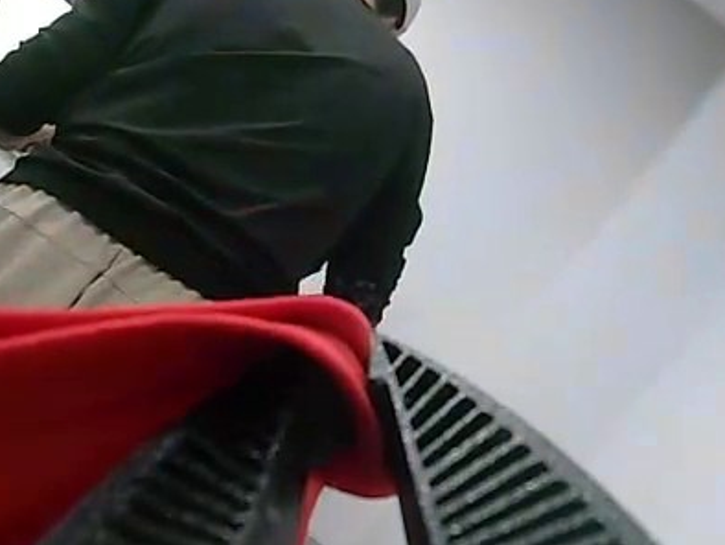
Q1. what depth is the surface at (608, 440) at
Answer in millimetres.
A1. 1652 millimetres.

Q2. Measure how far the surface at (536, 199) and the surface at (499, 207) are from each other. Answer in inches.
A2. 3.6 inches.

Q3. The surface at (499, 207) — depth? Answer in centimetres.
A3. 198.9 centimetres.

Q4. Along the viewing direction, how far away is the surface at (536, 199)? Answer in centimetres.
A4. 199.0 centimetres.

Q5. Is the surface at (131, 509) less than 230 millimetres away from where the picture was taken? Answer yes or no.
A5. Yes.

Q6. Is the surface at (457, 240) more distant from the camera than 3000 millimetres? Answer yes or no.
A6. No.

